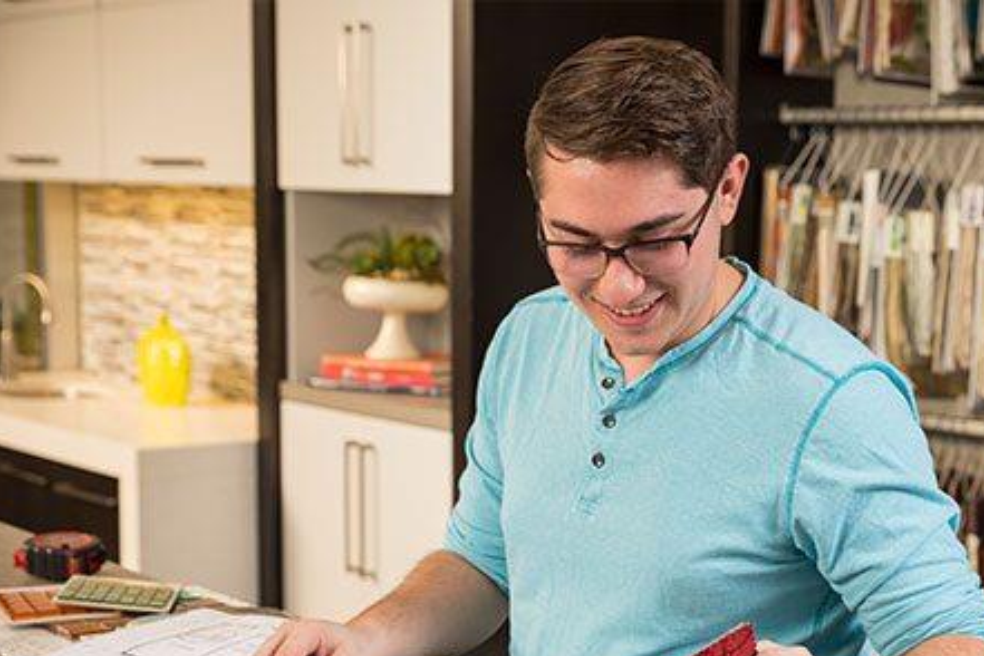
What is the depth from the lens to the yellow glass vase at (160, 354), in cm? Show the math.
Opposite edges: (163, 313), (163, 406)
Physical span across the view ≈ 26.4 cm
Span in pixels = 406 − 313 = 93 px
Focal length ≈ 1780 px
Depth = focal length × physical span ÷ span in pixels = 1780 × 26.4 ÷ 93 = 505.3 cm
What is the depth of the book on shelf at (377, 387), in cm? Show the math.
Opposite edges: (308, 383), (447, 390)
Physical span across the view ≈ 34.2 cm
Span in pixels = √((447 − 308)² + (390 − 383)²) = 139 px
Depth = focal length × physical span ÷ span in pixels = 1780 × 34.2 ÷ 139 = 438.0 cm
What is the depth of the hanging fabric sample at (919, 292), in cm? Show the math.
Opposite edges: (920, 209), (919, 356)
Physical span across the view ≈ 30.1 cm
Span in pixels = √((920 − 919)² + (356 − 209)²) = 147 px
Depth = focal length × physical span ÷ span in pixels = 1780 × 30.1 ÷ 147 = 364.5 cm
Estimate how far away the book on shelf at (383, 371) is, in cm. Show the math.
Opposite edges: (318, 367), (448, 371)
Physical span across the view ≈ 32.1 cm
Span in pixels = √((448 − 318)² + (371 − 367)²) = 130 px
Depth = focal length × physical span ÷ span in pixels = 1780 × 32.1 ÷ 130 = 439.5 cm
